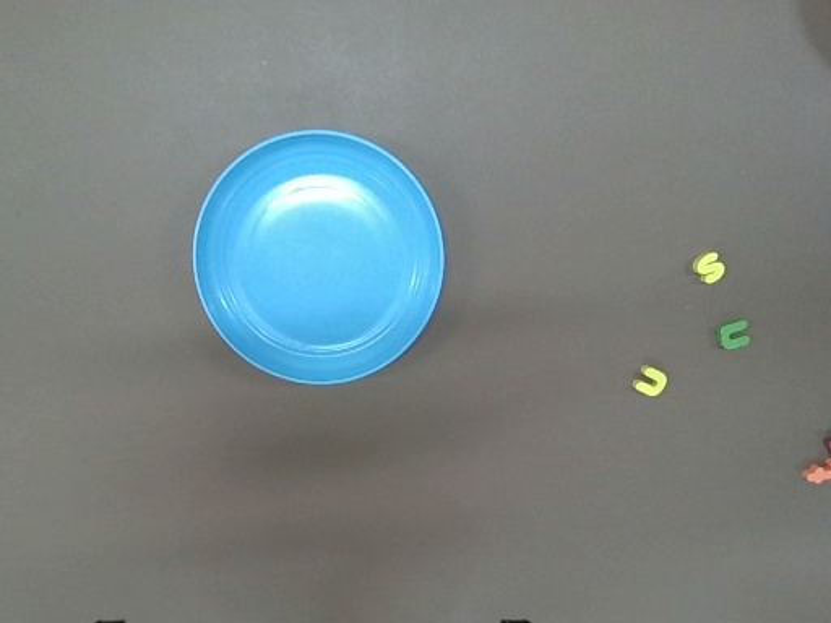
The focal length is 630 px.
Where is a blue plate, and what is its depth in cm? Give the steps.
Position in the image: (320, 255)
Endpoints: (318, 130), (318, 385)
Span in the image = 385 − 130 = 255 px
Physical span ≈ 19.7 cm
Depth = focal length × physical span / span in the image = 630 × 19.7 / 255 = 48.7 cm
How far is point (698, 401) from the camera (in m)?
0.565
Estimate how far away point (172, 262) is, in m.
0.515
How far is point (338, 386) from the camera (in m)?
0.551
